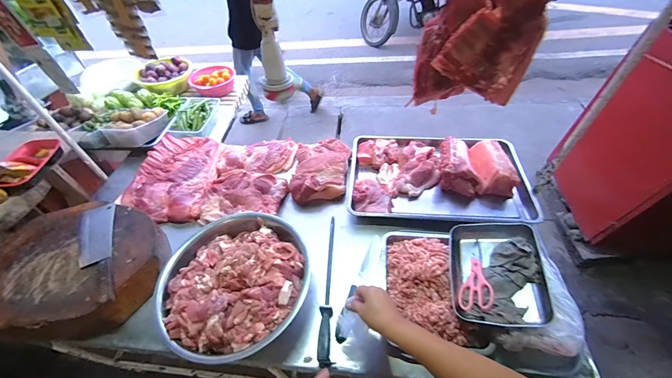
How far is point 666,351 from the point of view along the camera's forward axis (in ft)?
4.185

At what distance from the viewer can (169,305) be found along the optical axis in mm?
691

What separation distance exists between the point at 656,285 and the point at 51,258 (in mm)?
2391

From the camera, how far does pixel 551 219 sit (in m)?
1.669

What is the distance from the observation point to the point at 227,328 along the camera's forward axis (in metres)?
0.618

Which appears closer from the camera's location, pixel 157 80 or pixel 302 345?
pixel 302 345

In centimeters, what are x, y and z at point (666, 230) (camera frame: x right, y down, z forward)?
(152.4, 19.3, 132.4)

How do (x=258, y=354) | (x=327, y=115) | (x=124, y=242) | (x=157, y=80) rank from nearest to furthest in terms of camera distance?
(x=258, y=354)
(x=124, y=242)
(x=157, y=80)
(x=327, y=115)

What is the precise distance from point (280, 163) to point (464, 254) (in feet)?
2.279

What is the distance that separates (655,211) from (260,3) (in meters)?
1.757

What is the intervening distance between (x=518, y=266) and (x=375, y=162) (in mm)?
549

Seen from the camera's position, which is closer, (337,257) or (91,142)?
(337,257)

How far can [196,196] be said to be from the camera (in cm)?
100.2

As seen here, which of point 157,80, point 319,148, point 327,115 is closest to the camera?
point 319,148

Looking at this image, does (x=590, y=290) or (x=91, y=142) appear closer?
(x=91, y=142)

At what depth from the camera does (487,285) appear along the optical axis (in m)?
0.677

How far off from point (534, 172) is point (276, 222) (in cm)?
205.3

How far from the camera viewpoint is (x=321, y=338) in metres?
0.689

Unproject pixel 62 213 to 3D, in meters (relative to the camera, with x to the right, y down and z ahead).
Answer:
(-0.850, 0.077, 0.892)

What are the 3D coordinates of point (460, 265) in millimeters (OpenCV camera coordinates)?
(331, 201, 760)

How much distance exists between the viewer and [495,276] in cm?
68.0

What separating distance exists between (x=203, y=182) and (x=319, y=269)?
1.763 ft

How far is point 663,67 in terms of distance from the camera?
1136mm
